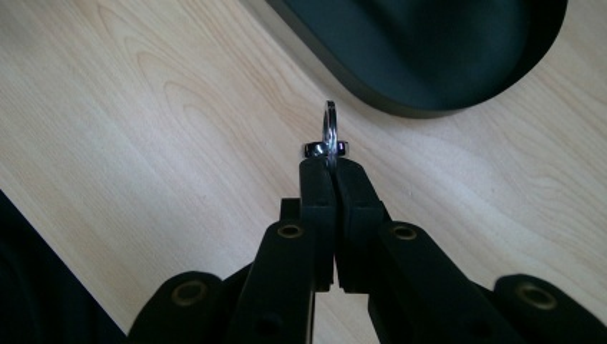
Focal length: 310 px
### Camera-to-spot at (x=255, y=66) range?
About 8.6 in from the camera.

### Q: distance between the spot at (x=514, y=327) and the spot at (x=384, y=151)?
Just about 6.6 in.

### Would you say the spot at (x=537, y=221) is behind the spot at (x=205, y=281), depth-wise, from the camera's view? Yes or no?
Yes.

